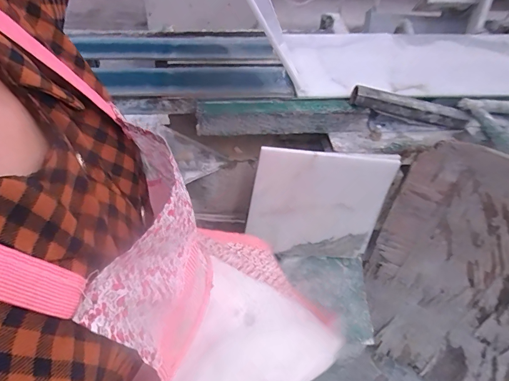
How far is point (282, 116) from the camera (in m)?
0.777
